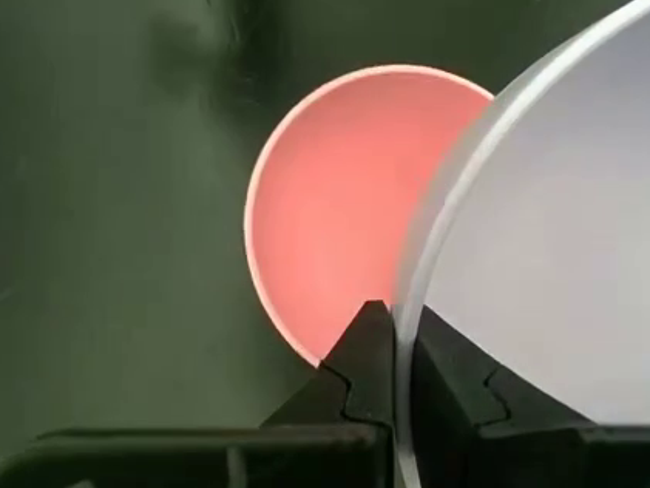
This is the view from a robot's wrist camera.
pixel (266, 408) vs pixel (599, 77) nearer = pixel (599, 77)
pixel (354, 135) vs pixel (471, 40) nearer = pixel (354, 135)
pixel (17, 297) vs pixel (550, 406) nearer = pixel (550, 406)
3D dist pixel (266, 408) to pixel (17, 297) (inches) = 7
measured depth of pixel (216, 51) (inches) = 14
